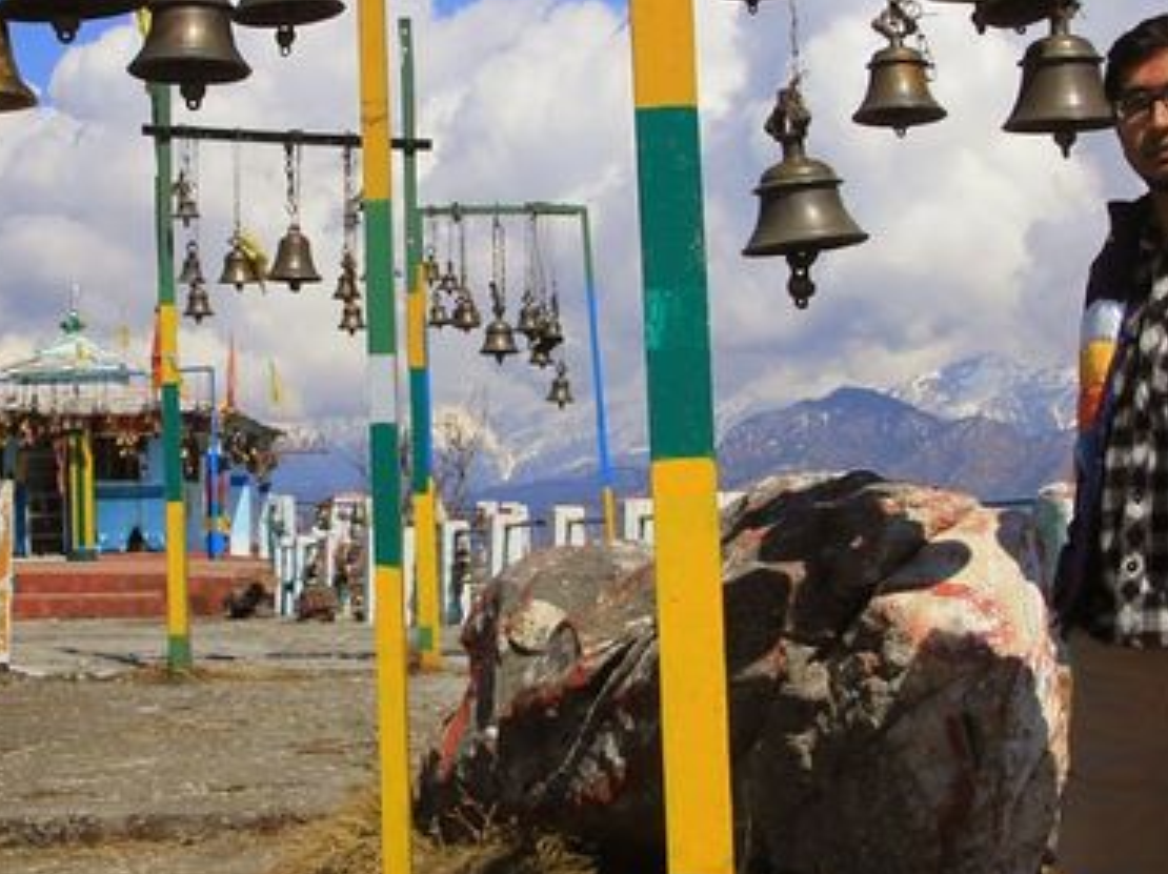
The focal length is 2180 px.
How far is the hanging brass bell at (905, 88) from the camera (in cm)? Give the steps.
Edges: (852, 114), (947, 114)
Physical size ≈ 29.9 cm
Size in pixels = 947 − 852 = 95 px
Depth = focal length × physical size ÷ size in pixels = 2180 × 29.9 ÷ 95 = 686.1 cm
